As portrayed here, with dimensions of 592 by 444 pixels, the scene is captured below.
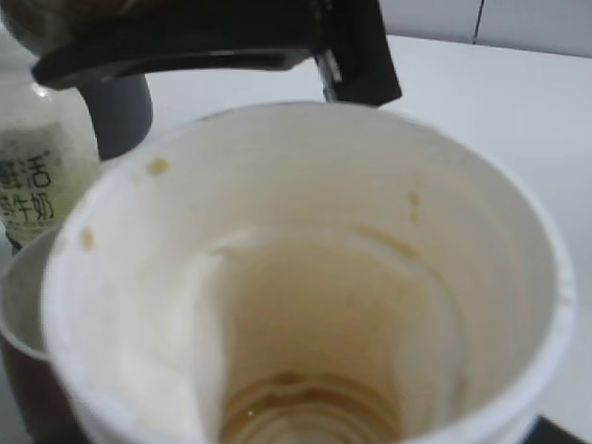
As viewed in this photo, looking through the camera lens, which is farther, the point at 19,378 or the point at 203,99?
the point at 203,99

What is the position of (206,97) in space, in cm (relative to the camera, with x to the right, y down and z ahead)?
(-8.1, -11.3, 46.6)

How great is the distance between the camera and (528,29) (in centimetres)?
56.2

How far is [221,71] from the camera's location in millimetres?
508

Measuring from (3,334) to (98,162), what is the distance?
13.2 centimetres

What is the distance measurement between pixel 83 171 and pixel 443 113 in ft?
1.02

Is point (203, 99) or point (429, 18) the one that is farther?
point (429, 18)

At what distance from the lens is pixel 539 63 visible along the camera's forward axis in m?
0.53

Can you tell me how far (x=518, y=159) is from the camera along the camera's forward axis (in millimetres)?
390

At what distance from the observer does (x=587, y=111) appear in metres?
0.45

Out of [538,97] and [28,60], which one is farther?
[538,97]

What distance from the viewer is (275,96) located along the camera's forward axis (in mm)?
467

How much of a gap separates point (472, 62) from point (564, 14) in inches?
4.43

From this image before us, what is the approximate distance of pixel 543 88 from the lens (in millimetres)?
484

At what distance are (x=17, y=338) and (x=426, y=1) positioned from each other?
59.2 cm

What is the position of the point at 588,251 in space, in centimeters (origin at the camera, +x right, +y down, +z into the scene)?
(17.7, 1.8, 31.2)

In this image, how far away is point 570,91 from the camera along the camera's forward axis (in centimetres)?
48.1

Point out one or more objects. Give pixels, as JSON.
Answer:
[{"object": "thin brown pool", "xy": [309, 425]}]
